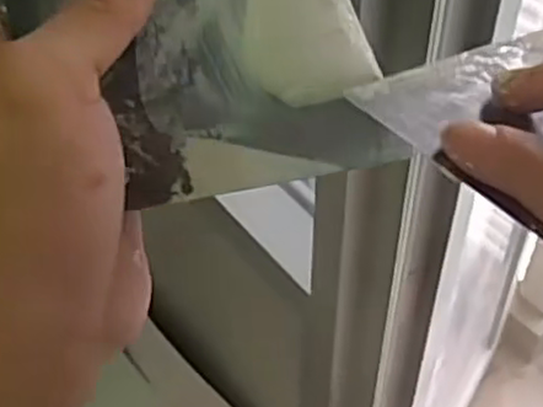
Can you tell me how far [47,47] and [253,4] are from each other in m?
0.069

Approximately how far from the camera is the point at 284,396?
1.272 metres

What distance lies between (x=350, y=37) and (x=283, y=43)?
2.1 cm

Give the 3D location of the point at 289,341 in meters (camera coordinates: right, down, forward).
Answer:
(0.025, 0.188, 1.126)

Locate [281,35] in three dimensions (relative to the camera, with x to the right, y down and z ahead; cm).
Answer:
(0.3, -5.1, 24.1)

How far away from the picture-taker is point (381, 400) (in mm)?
1124

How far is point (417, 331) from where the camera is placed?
1.074 m

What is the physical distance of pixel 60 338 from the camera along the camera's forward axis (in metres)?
0.208

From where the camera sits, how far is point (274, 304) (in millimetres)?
1107

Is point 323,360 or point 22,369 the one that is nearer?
point 22,369

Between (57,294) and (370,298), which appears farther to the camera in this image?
(370,298)

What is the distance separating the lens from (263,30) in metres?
0.242

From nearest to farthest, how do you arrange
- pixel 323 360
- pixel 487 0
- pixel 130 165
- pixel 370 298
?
pixel 130 165 → pixel 487 0 → pixel 370 298 → pixel 323 360

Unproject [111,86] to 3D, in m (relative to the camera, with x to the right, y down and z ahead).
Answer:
(-0.046, -0.034, 0.237)

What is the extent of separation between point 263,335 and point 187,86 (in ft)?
3.225

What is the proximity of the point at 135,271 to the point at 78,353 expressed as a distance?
33 mm

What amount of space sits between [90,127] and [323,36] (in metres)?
0.078

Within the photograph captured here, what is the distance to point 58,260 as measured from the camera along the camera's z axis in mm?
204

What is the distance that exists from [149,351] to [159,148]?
155.5 cm

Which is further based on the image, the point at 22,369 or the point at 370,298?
the point at 370,298

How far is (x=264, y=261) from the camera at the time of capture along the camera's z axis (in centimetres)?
107.0

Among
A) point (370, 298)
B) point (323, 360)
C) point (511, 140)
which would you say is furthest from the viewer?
point (323, 360)

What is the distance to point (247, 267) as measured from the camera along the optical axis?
3.698 ft
